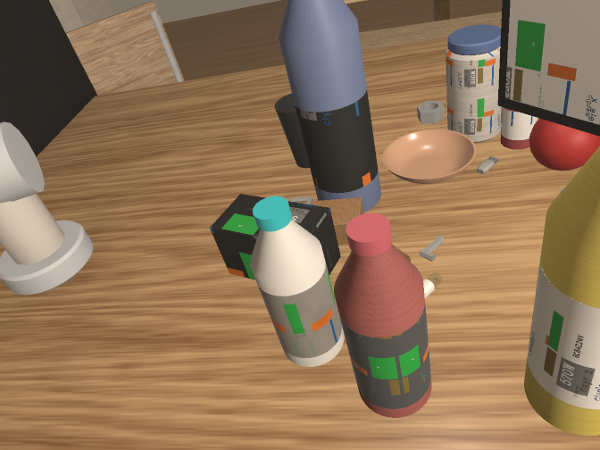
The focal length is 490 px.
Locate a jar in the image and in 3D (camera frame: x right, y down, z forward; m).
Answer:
[474,81], at (0.232, -0.191, 0.644)

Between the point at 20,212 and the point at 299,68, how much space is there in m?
0.395

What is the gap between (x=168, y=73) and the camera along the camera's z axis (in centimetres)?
207.3

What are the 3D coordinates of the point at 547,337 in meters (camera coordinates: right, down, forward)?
(0.172, 0.078, 0.336)

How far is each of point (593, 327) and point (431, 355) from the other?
0.179m

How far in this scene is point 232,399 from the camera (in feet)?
1.537

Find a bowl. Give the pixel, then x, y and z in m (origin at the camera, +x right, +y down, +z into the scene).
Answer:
(429, 155), at (0.188, -0.100, 0.702)

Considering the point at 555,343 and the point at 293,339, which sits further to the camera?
the point at 293,339

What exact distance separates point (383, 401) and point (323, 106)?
0.315 meters

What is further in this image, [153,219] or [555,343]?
[153,219]

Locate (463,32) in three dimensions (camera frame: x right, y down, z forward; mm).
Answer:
(221, -259, 652)

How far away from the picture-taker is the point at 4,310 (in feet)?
2.126

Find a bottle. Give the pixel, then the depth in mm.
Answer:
[295, 286], 406 mm

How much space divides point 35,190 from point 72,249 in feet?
0.322

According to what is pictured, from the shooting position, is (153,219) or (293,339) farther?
(153,219)

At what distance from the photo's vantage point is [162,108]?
1.064m

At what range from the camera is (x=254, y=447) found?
427 millimetres

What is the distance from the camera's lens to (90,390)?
20.25 inches

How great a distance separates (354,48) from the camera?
52.0cm

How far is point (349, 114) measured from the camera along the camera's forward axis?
0.553m
